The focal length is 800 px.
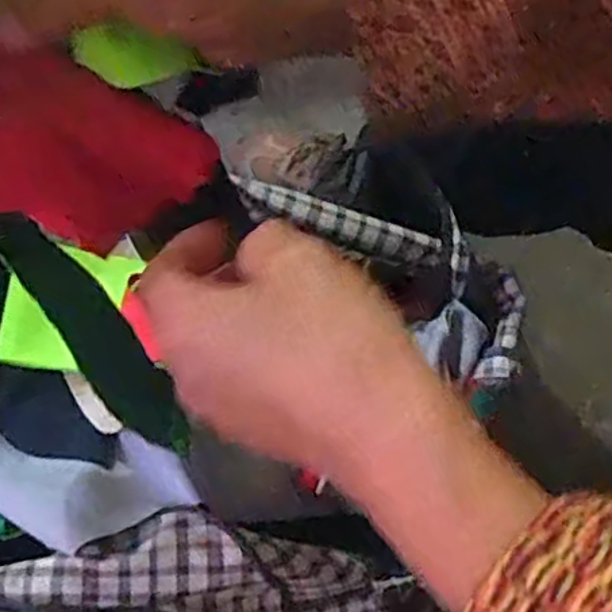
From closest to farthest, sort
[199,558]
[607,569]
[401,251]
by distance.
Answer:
[607,569]
[199,558]
[401,251]

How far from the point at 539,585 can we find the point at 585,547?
0.015m

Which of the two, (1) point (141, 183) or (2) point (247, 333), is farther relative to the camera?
(1) point (141, 183)

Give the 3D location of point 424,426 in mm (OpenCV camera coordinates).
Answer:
(30, 31, 204)

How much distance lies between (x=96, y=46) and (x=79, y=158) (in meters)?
0.043

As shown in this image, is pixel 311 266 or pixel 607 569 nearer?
pixel 607 569

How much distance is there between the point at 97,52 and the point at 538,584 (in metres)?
0.217

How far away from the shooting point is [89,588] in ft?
1.437

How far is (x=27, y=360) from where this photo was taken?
0.514 metres

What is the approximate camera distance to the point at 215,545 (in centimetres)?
45.3

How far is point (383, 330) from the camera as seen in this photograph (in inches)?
8.63

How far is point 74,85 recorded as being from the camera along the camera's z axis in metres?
0.280

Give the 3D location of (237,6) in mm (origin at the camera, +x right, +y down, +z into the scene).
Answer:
(-24, -102, 271)

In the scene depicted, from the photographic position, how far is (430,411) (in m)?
0.206

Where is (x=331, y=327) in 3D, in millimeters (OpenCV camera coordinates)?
(7, 6, 222)

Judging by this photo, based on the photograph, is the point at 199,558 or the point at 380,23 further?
the point at 199,558

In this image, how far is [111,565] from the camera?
0.444 m

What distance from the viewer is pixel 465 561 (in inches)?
7.47

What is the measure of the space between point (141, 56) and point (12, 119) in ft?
0.165

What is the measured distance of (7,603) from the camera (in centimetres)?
43.5

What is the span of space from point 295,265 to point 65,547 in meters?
0.283

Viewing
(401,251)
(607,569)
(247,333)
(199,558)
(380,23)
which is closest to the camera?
(607,569)

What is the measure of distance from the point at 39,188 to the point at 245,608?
0.304 metres
